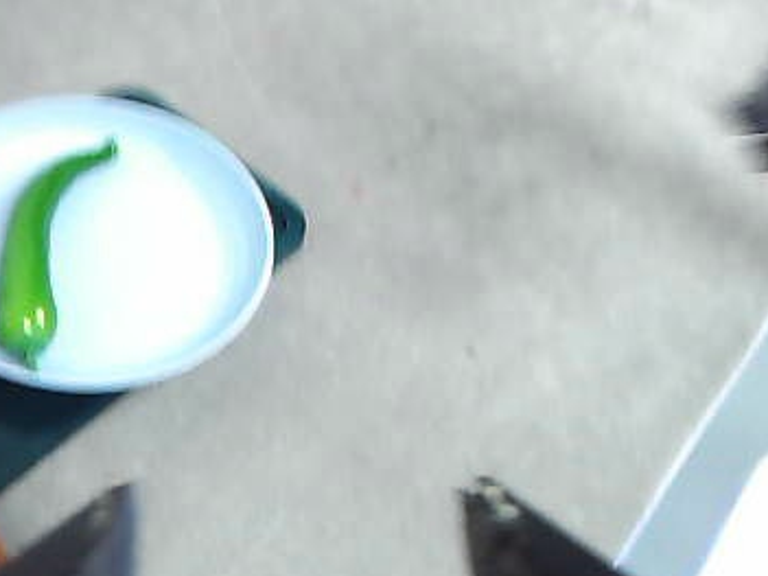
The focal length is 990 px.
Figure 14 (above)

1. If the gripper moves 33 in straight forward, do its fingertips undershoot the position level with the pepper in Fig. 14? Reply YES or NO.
NO.
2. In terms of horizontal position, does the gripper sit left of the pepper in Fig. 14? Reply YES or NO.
NO.
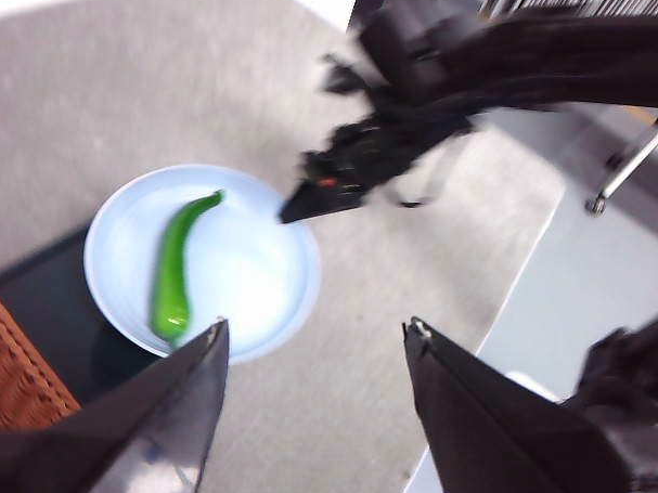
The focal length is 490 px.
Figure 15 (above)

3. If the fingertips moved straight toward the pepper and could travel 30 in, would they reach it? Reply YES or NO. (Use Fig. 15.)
YES.
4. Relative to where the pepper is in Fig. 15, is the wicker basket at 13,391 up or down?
Down.
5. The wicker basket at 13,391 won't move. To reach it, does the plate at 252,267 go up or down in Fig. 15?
Down.
